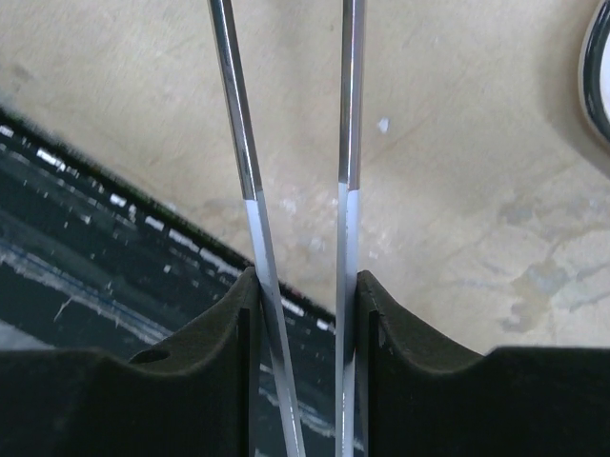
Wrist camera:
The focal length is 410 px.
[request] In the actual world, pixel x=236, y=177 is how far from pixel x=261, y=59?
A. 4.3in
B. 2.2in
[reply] B
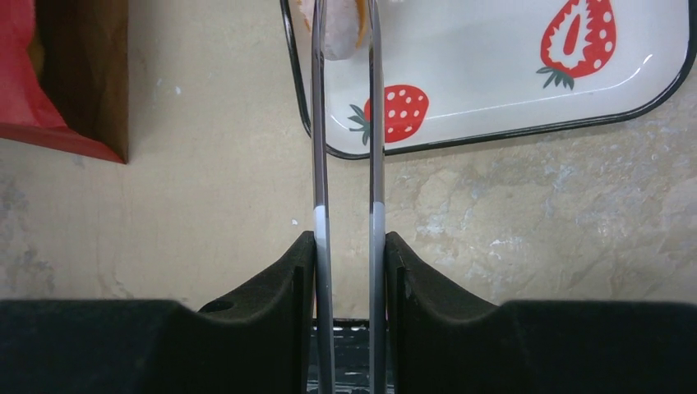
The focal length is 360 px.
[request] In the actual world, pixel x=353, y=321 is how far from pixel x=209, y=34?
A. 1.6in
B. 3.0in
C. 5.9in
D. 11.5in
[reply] D
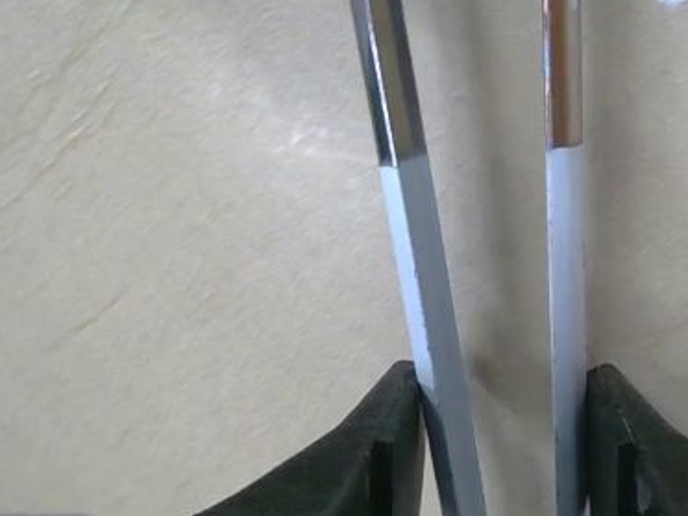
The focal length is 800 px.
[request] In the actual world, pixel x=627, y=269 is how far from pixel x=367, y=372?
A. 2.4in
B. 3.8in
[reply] A
